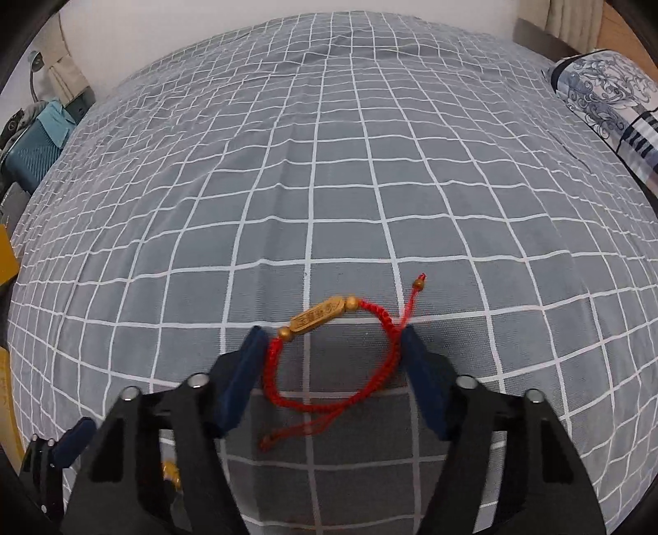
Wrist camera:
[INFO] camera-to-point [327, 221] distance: 16.6 cm.
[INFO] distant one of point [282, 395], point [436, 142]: Point [436, 142].
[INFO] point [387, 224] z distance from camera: 16.3 cm.
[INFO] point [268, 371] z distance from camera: 10.9 cm.
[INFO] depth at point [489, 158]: 19.7 cm.
